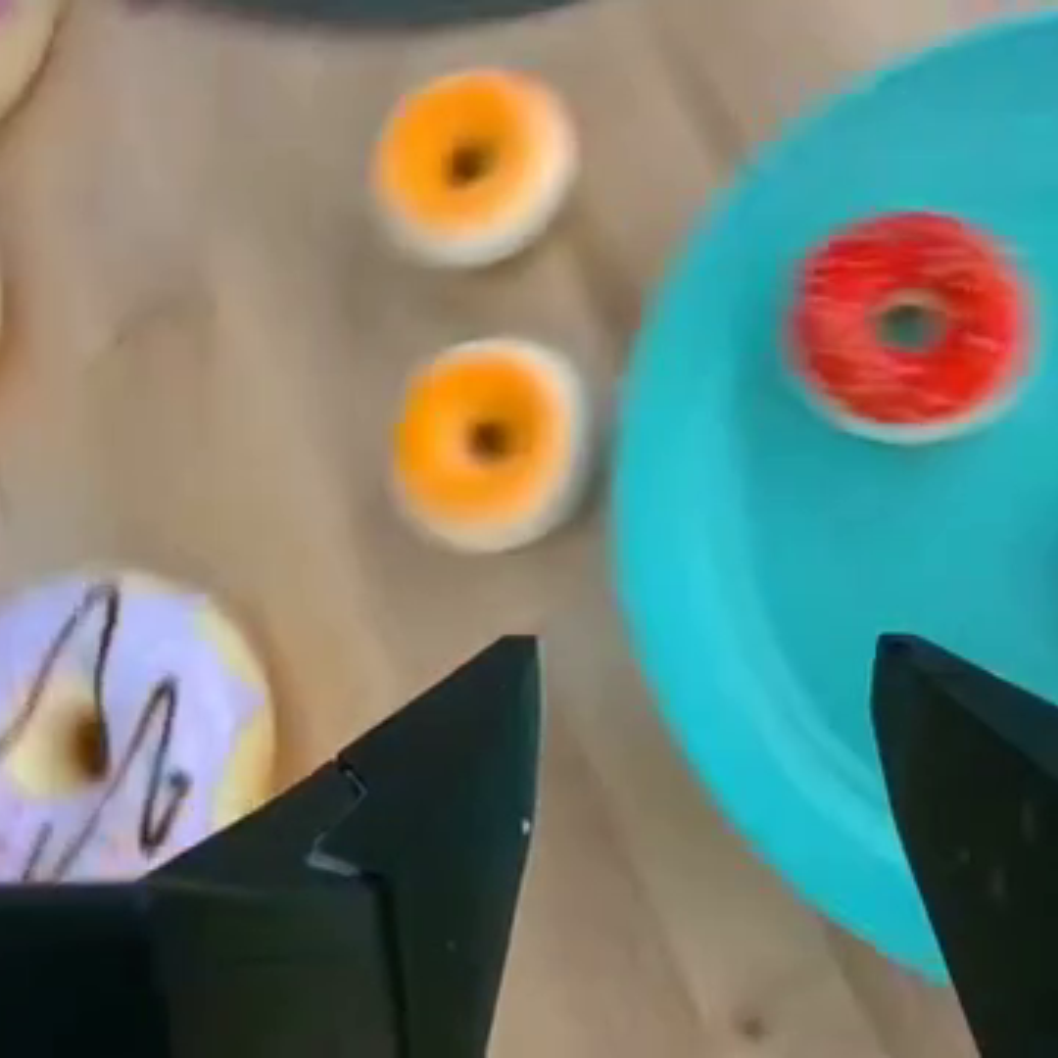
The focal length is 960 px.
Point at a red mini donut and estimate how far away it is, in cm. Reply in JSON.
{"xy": [912, 342], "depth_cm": 19.7}
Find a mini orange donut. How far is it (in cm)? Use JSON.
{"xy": [474, 160], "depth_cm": 22.5}
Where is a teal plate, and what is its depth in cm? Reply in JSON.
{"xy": [812, 539], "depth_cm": 21.2}
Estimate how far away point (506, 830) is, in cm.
8.5
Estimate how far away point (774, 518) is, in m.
0.214
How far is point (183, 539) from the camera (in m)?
0.239
